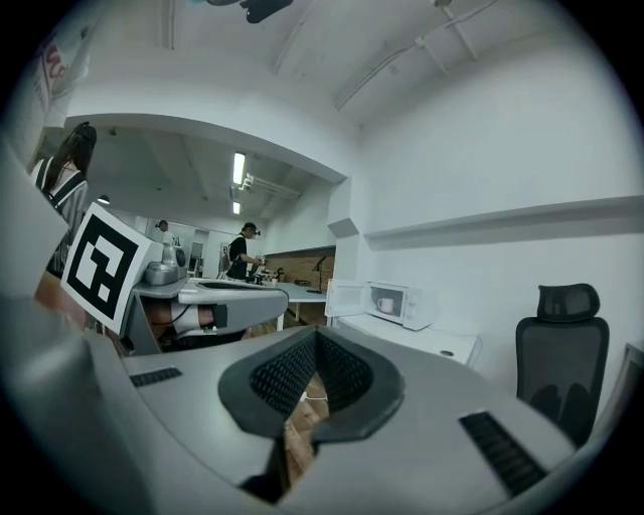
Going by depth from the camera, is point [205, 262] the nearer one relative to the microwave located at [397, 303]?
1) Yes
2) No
2) No
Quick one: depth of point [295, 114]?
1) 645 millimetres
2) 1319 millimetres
2) 1319 millimetres
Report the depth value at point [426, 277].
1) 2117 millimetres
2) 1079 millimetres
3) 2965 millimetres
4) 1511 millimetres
2) 1079 millimetres
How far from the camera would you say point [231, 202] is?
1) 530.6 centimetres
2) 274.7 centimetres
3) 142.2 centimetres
1) 530.6 centimetres
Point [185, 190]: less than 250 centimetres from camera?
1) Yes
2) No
2) No
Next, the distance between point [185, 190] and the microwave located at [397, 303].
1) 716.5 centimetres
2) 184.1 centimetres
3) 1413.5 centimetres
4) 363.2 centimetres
1) 716.5 centimetres
